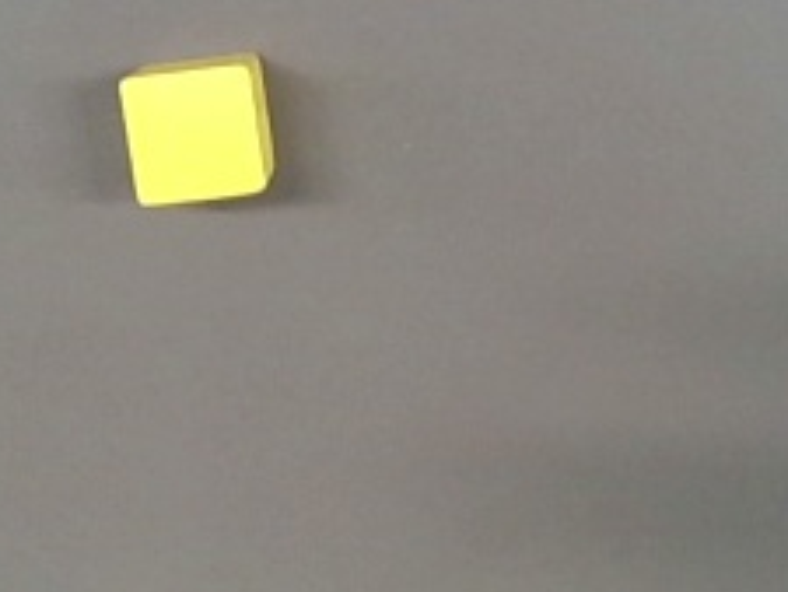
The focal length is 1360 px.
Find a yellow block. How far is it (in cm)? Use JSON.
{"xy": [197, 113], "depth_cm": 50.3}
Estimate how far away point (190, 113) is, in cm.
50.4
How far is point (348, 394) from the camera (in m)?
0.579
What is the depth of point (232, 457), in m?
0.587
